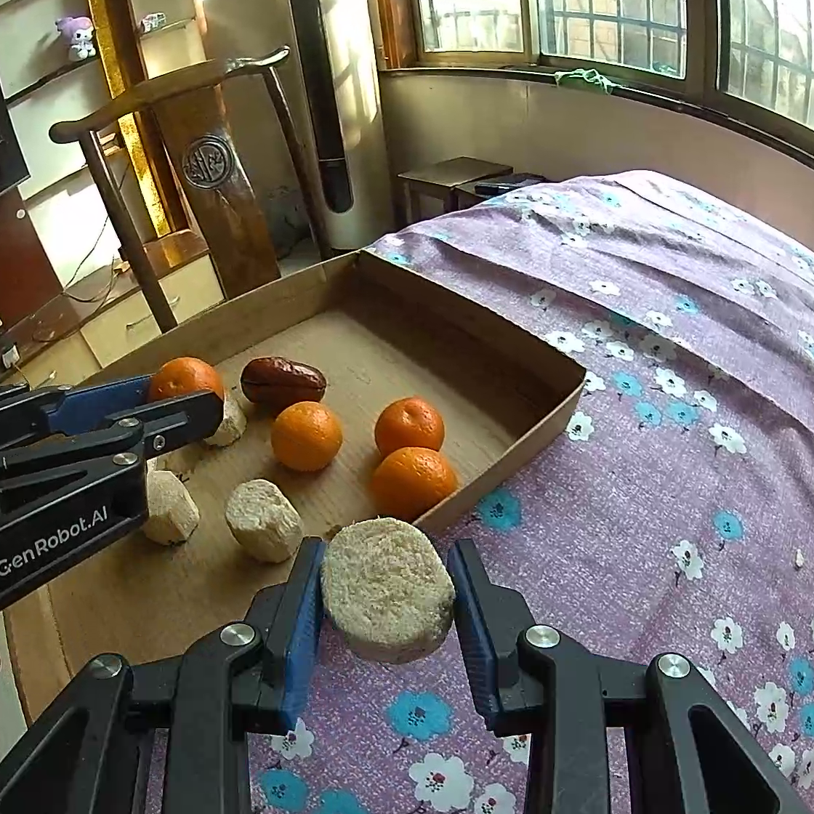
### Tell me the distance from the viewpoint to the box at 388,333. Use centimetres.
30.2 centimetres

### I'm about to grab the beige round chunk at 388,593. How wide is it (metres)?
0.028 metres

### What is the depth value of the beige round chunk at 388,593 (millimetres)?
96 millimetres

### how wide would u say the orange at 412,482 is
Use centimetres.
3.6 centimetres

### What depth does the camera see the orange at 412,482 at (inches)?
7.2 inches

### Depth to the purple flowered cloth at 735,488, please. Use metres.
0.193 metres

